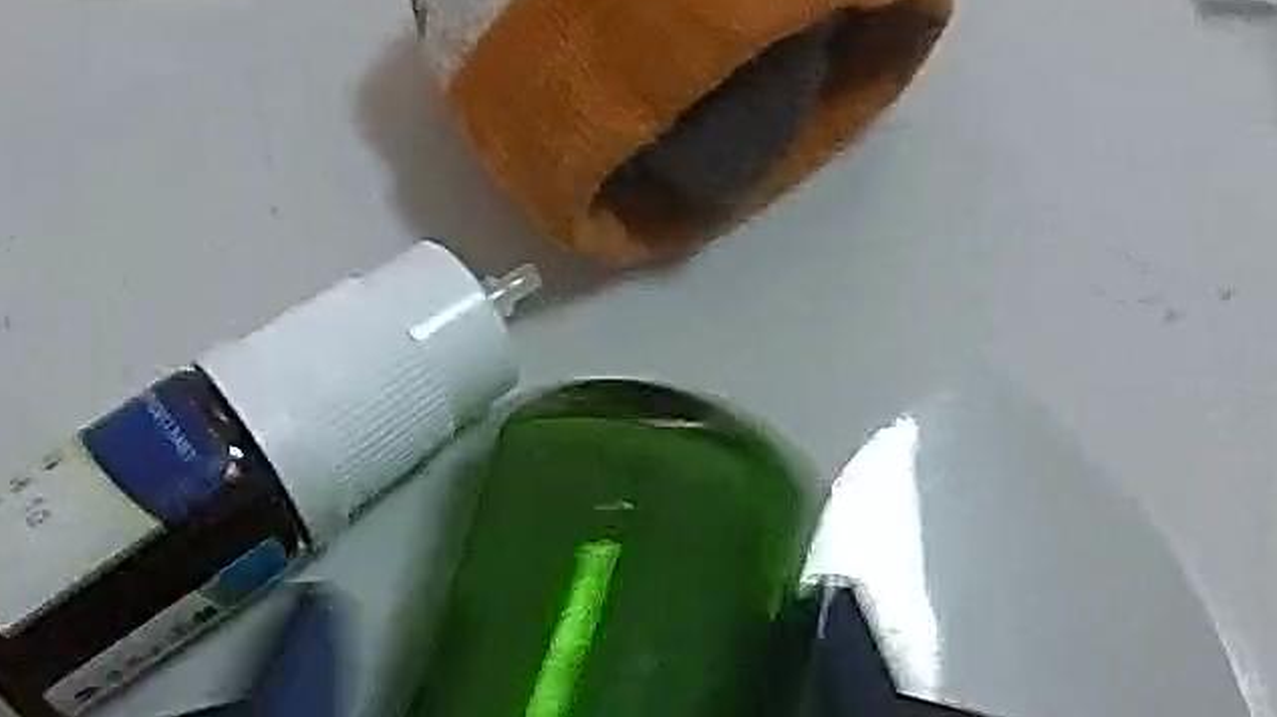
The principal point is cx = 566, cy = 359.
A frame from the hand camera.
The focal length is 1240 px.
From the gripper camera's point of view, where exactly is the white ribbed lid? Please answer with x, y, z in millimeters using the axes x right, y down, z forward.

-21, 6, 117

Estimate the camera-relative 3D coordinates of the green bottle. Units: millimeters. Axes: x right, y down, z forward.

3, 28, 106

